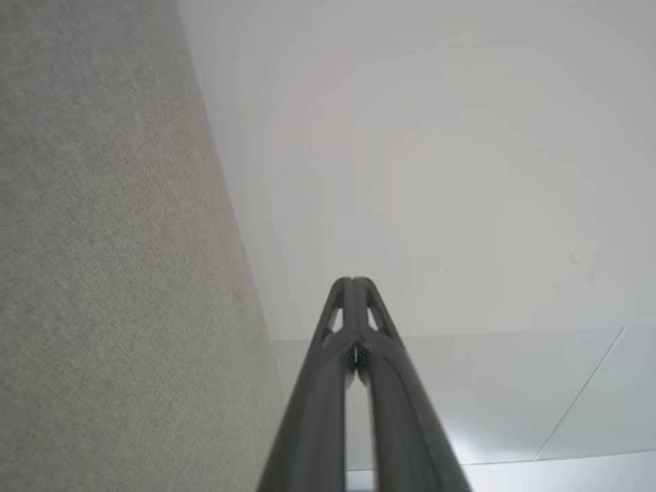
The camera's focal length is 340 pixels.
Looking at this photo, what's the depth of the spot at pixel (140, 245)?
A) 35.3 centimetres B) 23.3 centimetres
B) 23.3 centimetres
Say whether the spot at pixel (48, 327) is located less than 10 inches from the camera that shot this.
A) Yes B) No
A) Yes
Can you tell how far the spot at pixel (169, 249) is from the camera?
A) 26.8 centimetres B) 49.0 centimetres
A) 26.8 centimetres
